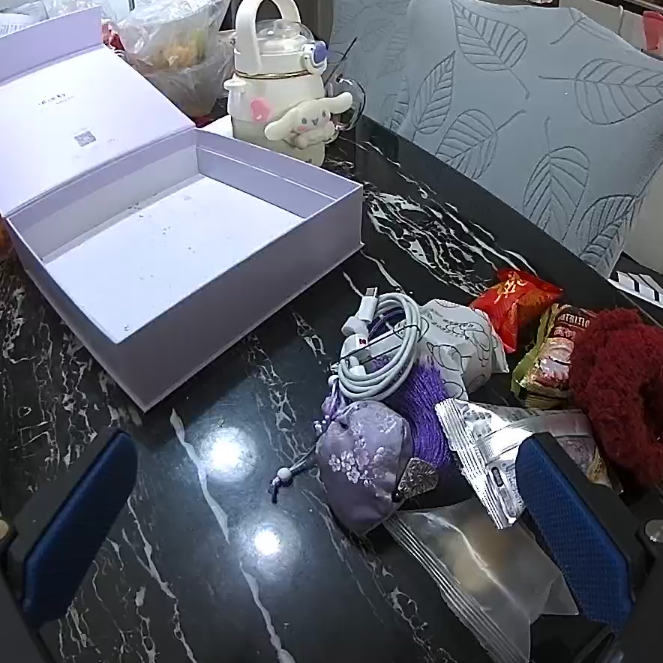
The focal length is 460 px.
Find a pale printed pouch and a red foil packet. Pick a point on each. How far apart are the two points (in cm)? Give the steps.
Pale printed pouch: at (463, 339), depth ≈ 23.2 cm
Red foil packet: at (515, 298), depth ≈ 28.9 cm
Gap across the image ≈ 6.0 cm
Depth gap = 28.9 - 23.2 = 5.7 cm
Total distance = sqrt(gap across the image^2 + depth gap^2) = sqrt(6.0^2 + 5.7^2) = 8.3 cm
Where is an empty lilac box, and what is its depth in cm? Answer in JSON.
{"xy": [181, 241], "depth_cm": 38.7}
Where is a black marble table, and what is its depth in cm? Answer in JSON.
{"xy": [189, 579], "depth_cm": 18.7}
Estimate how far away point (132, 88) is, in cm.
45.4
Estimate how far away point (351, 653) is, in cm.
16.1
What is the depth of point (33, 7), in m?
0.48
